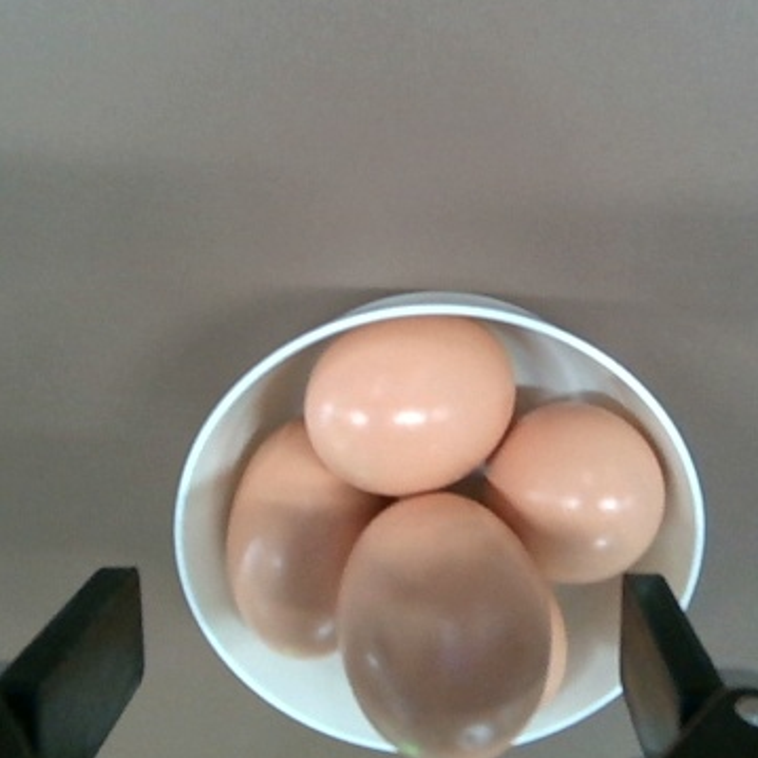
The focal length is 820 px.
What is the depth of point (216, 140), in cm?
20.1
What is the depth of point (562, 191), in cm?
20.6
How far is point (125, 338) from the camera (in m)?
0.22
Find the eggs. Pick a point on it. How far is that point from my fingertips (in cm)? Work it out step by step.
Where the fingertips would meet: at (388, 590), depth ≈ 16.4 cm
Eggs: at (438, 626), depth ≈ 15.9 cm
Forward = object depth - fingertip depth = 15.9 - 16.4 = -0.5 cm
Right of the fingertips ≈ 1.0 cm
Down from the fingertips ≈ 0.5 cm
Total distance = √(forward² + right² + down²) = √((-0.5)² + 1.0² + 0.5²) = 1.2 cm
